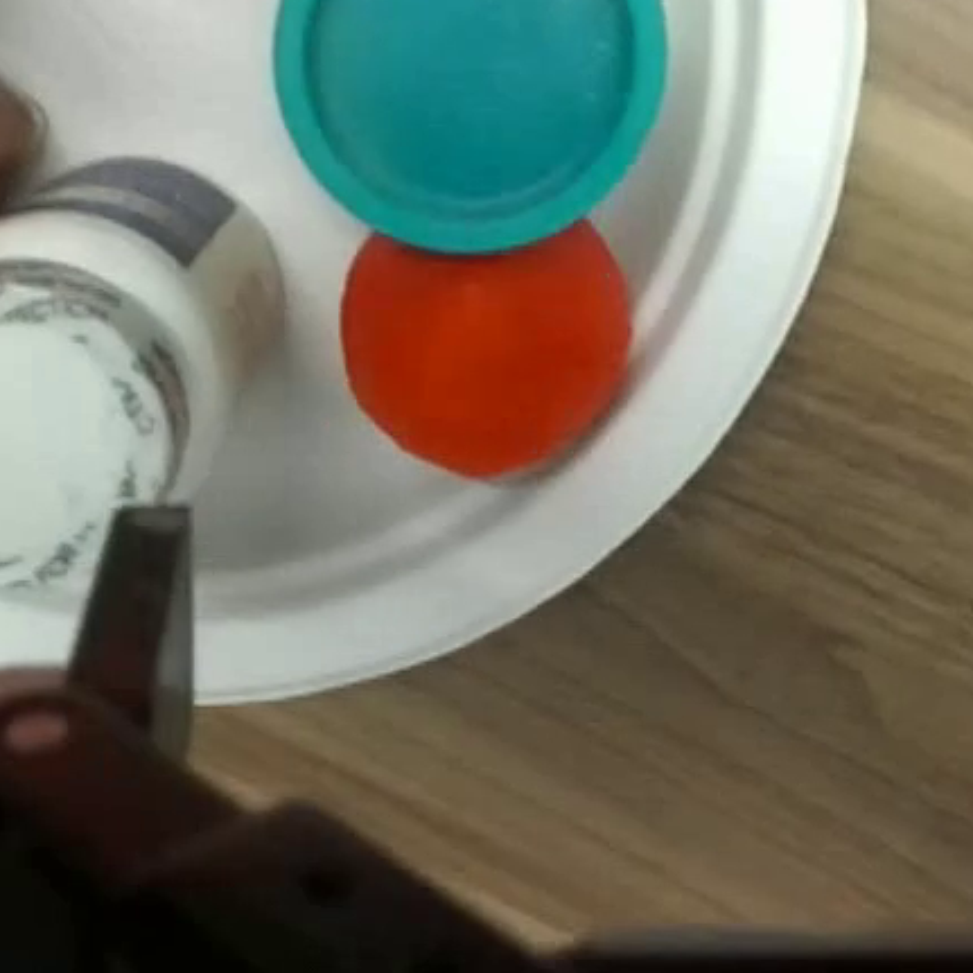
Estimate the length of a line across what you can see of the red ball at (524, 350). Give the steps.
Real size ≈ 4.2 cm
Endpoints: (347, 366), (630, 342)
Size in pixels = sqrt((630 - 347)^2 + (366 - 342)^2) = 284 px
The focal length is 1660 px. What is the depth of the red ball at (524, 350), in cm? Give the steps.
Depth = focal length * real size / size in pixels = 1660 * 4.2 / 284 = 24.5 cm
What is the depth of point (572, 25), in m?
0.218
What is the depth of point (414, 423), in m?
0.245
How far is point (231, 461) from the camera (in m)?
0.289
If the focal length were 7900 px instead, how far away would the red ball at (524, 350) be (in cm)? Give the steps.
Depth = focal length * real size / size in pixels = 7900 * 4.2 / 284 = 116.8 cm
